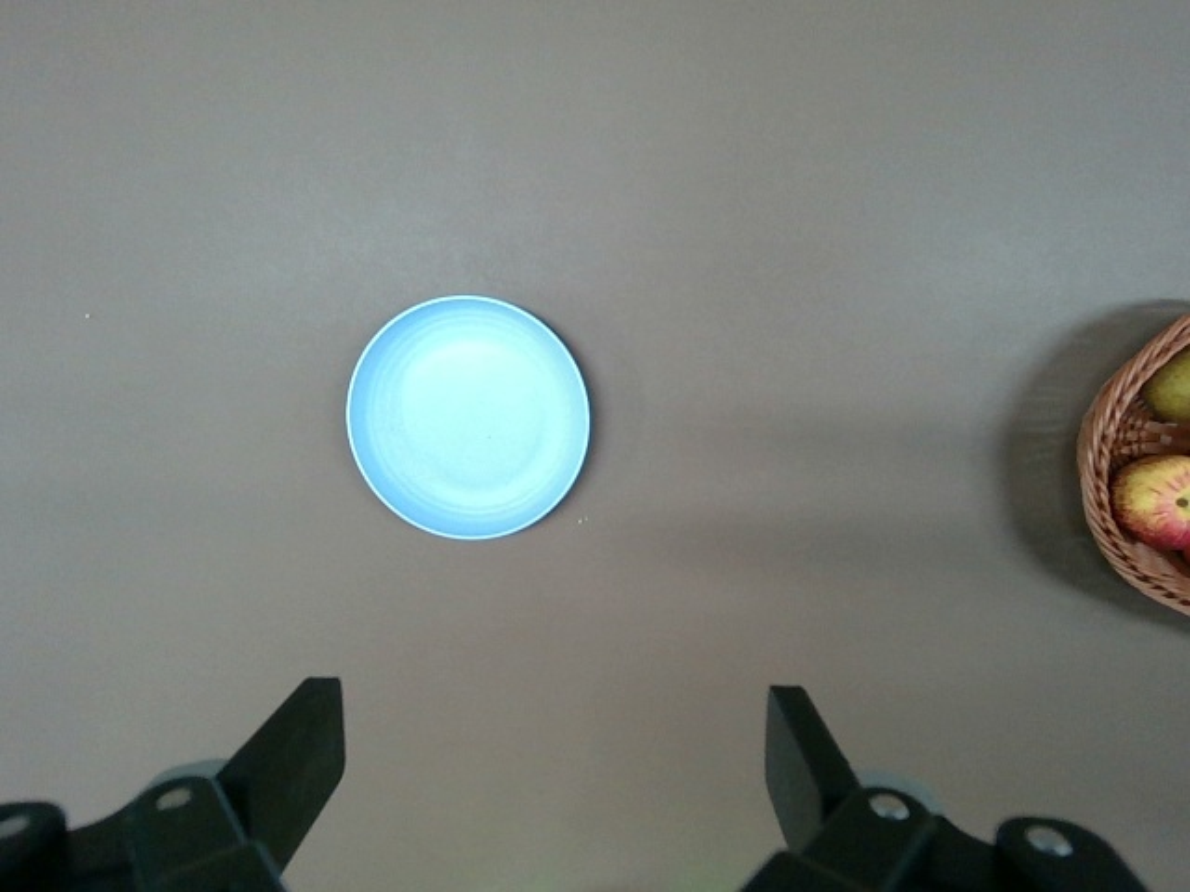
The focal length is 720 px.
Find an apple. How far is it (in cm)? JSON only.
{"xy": [1150, 491], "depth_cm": 52.0}
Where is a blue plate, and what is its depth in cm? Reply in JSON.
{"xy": [469, 409], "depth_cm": 60.1}
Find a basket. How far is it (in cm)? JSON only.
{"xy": [1122, 432], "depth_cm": 57.1}
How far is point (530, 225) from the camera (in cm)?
58.0
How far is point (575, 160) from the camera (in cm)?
57.0
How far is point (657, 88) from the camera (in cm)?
55.9
